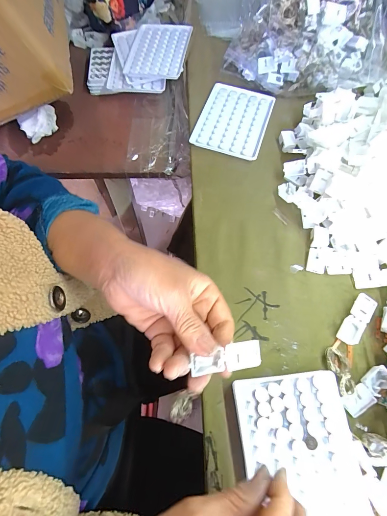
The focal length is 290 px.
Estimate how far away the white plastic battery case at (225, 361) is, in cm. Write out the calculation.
Edges: (189, 365), (260, 353)
Real span: about 5.7 cm
Span in pixels = sqrt((260 - 189)^2 + (365 - 353)^2) = 72 px
Depth = focal length * real span / span in pixels = 290 * 5.7 / 72 = 23.0 cm
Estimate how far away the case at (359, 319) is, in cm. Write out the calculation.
Edges: (369, 296), (344, 343)
Real span: about 5.5 cm
Span in pixels = sqrt((369 - 344)^2 + (343 - 296)^2) = 53 px
Depth = focal length * real span / span in pixels = 290 * 5.5 / 53 = 30.1 cm
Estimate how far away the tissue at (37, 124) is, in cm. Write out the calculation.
Edges: (19, 128), (55, 112)
Real span: about 6.1 cm
Span in pixels = sqrt((55 - 19)^2 + (128 - 112)^2) = 39 px
Depth = focal length * real span / span in pixels = 290 * 6.1 / 39 = 45.4 cm
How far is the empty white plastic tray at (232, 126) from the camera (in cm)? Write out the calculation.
Edges: (243, 88), (222, 154)
Real span: about 9.9 cm
Span in pixels = sqrt((243 - 222)^2 + (154 - 88)^2) = 69 px
Depth = focal length * real span / span in pixels = 290 * 9.9 / 69 = 41.6 cm
